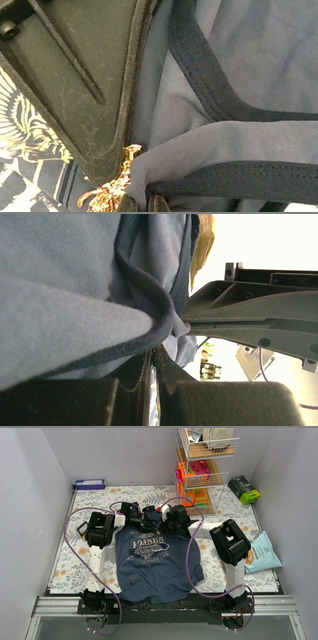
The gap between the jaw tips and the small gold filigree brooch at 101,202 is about 0.8in.
